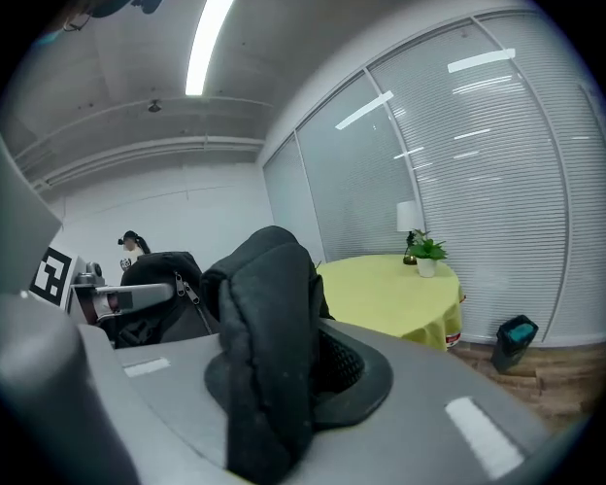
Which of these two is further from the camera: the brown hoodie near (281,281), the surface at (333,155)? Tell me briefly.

I can't spot any brown hoodie.

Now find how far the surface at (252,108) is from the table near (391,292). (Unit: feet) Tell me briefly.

I'd say 10.7 feet.

